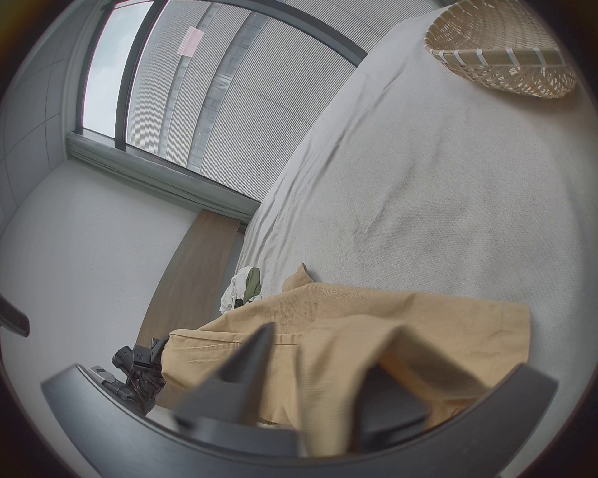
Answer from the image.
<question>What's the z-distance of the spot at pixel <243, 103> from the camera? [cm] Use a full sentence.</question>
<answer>From the viewpoint of this photo, the spot at pixel <243, 103> is 90.6 centimeters away.</answer>
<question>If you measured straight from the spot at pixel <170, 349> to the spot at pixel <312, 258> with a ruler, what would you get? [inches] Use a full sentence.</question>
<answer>Taking depth into account, the spot at pixel <170, 349> and the spot at pixel <312, 258> are 11.3 inches apart.</answer>
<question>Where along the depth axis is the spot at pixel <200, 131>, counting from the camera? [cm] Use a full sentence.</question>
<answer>From where the picture was taken, the spot at pixel <200, 131> is about 102.0 centimeters away.</answer>
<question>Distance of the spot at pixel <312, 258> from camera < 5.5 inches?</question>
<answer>no</answer>
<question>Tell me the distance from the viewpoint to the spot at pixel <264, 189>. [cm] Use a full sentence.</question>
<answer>Looking through the camera, the spot at pixel <264, 189> is about 142.3 centimeters away.</answer>
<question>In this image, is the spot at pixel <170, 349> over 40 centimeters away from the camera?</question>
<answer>no</answer>
